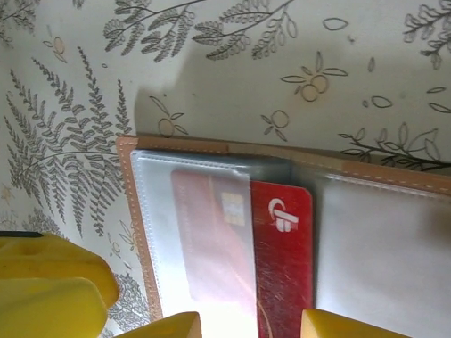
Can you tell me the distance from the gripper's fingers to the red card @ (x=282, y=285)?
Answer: 2.9 cm
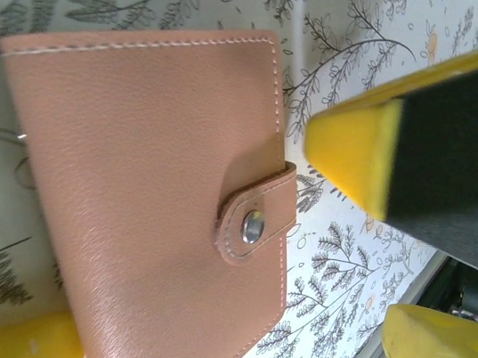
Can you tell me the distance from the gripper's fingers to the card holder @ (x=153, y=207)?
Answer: 4.0 cm
